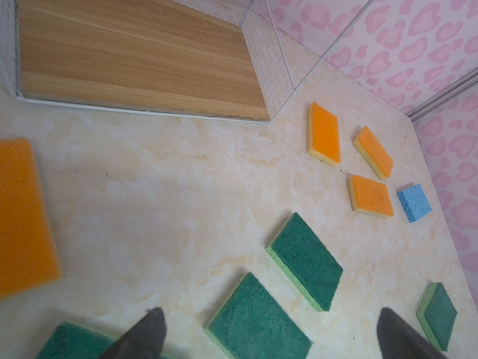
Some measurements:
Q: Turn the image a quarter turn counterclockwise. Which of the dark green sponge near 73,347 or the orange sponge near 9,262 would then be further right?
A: The dark green sponge
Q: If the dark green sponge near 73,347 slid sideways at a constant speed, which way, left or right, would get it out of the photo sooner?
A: Left
